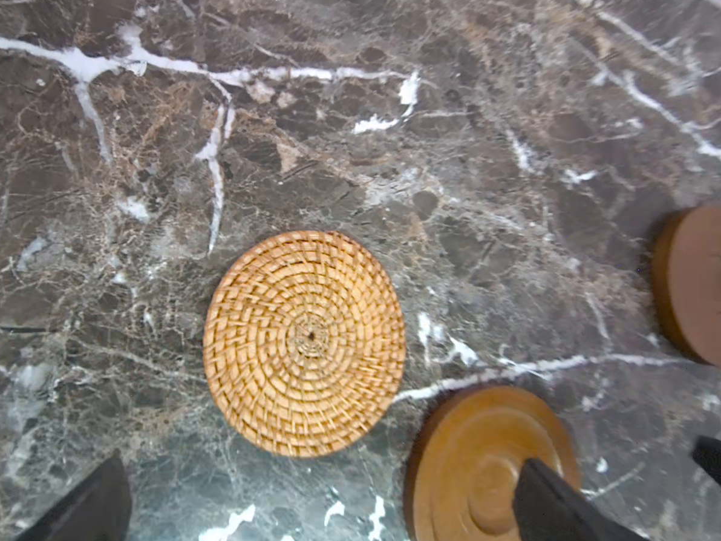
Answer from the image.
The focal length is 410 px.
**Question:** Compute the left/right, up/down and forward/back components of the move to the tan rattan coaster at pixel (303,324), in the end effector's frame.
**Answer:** Left: 6 millimeters, down: 37 millimeters, forward: 108 millimeters.

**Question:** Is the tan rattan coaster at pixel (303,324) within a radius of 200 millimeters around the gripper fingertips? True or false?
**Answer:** True.

